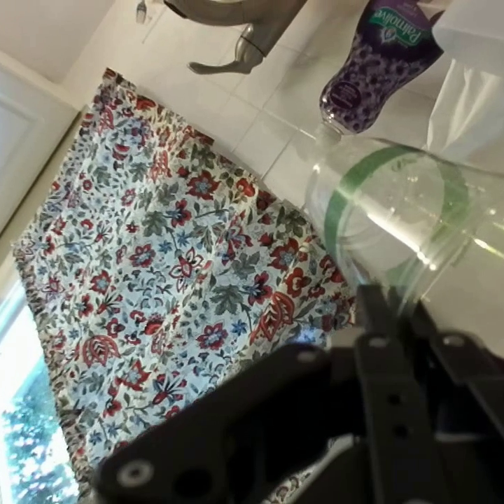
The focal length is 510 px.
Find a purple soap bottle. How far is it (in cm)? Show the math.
Pixel: (376, 67)
Opposite edges: (351, 44), (415, 77)
Span in pixels = √((415 − 351)² + (77 − 44)²) = 72 px
Physical span ≈ 8.2 cm
Depth = focal length × physical span ÷ span in pixels = 510 × 8.2 ÷ 72 = 58.1 cm
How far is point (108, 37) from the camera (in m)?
1.681
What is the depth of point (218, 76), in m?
1.073
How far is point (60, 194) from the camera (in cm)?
112.9
